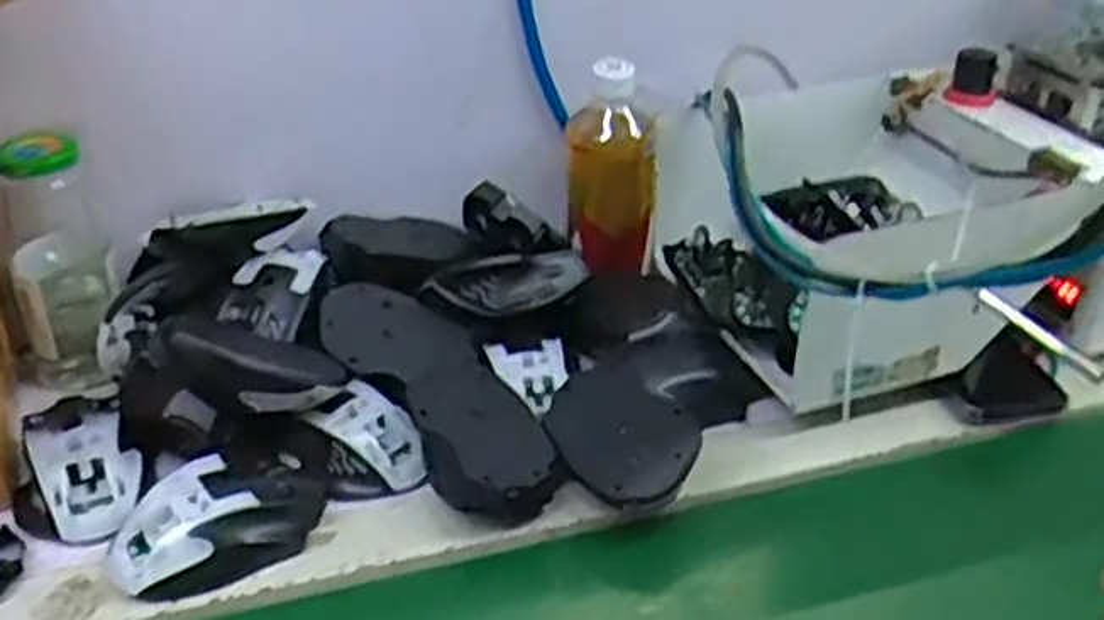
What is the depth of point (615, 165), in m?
0.76
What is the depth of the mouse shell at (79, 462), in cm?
61.2
